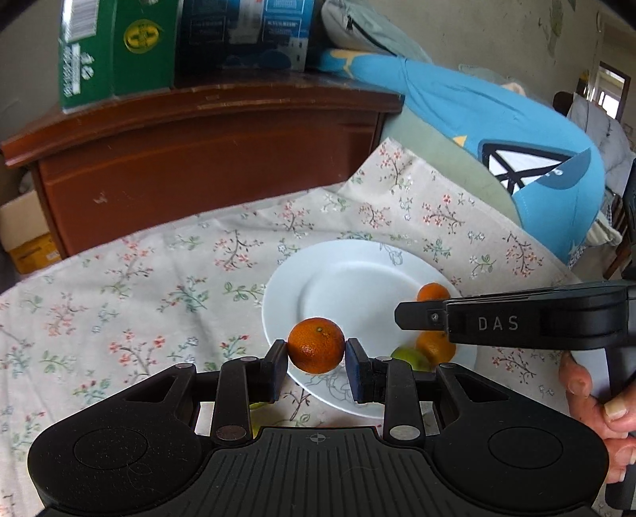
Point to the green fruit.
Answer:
(409, 358)

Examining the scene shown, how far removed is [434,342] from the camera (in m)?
0.227

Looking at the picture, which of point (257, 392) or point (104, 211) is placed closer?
point (257, 392)

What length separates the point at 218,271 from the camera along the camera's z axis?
29.1 cm

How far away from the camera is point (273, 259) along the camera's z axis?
0.316 metres

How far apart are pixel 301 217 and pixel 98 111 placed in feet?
0.900

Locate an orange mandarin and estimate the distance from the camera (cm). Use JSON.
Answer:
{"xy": [315, 345], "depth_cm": 14.5}

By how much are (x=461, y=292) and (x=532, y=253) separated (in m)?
0.101

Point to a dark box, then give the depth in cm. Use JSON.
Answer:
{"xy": [242, 31], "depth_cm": 37.2}

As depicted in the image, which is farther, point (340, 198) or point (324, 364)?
point (340, 198)

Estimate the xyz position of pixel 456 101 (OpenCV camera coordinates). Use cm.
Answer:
(17.3, -21.8, 29.8)

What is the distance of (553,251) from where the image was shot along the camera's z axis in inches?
10.12

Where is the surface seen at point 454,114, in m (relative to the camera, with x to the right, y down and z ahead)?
(0.171, -0.202, 0.308)

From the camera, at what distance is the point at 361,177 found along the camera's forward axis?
414 mm

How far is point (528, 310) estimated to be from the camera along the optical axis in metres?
0.089

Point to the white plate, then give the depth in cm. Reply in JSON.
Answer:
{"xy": [350, 278], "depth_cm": 30.6}

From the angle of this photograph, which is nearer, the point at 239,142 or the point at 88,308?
the point at 88,308

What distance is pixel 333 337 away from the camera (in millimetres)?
150

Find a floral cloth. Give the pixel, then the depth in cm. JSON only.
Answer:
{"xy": [139, 286], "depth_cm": 25.7}

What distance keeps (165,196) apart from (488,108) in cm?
38.6

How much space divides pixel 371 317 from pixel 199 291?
0.165m

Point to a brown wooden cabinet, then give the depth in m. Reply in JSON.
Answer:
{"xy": [207, 158], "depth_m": 0.291}

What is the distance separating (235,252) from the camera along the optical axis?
0.310 m
